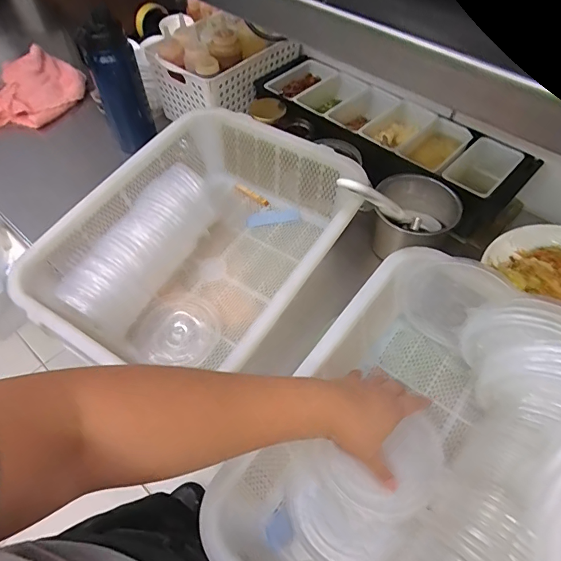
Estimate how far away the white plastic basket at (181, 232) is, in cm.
59.5
